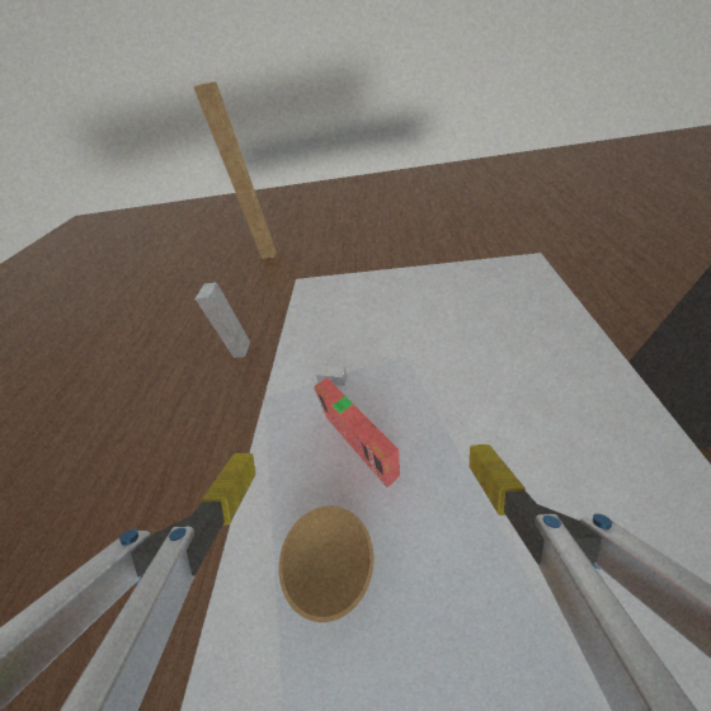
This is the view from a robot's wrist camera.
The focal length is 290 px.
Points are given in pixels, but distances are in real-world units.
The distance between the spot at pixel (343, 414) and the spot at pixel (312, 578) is 0.22 meters.
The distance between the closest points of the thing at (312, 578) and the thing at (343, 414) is 0.07 meters.
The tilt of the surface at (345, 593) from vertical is 40 degrees.
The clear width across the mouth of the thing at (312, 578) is 0.11 meters.
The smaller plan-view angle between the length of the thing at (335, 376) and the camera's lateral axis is 13 degrees.
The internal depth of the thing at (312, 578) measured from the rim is 0.04 meters.
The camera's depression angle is 47 degrees.
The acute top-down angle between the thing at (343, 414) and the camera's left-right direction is 51 degrees.
